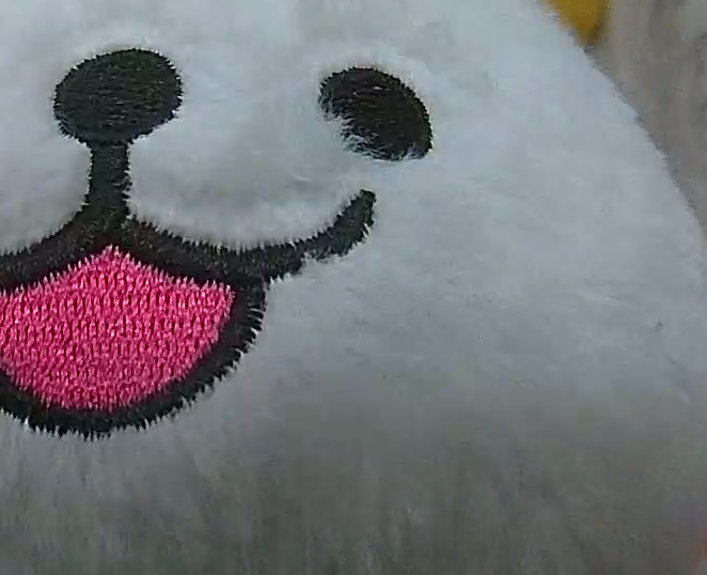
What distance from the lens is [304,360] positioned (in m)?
0.052

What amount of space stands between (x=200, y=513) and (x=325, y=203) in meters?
0.028

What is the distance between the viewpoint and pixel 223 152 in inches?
2.13

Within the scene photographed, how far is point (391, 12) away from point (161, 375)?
0.042m

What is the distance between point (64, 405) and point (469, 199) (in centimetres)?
3.9

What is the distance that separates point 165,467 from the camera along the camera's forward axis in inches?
1.96

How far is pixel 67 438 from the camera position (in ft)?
0.158

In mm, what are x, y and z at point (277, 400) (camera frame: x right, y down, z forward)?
(-6, 9, 52)

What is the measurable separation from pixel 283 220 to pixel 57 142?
2.1 centimetres

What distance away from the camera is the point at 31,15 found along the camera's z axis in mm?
55

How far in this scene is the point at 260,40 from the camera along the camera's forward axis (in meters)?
0.058

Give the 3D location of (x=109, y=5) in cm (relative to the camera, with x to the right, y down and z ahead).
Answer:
(-2.2, -2.8, 5.7)

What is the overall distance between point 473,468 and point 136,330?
0.099 ft

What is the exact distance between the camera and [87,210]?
2.01 inches

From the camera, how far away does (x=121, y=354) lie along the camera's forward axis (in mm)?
50

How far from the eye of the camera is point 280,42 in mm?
59

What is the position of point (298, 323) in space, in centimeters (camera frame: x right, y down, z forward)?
(-0.4, 0.3, 5.3)
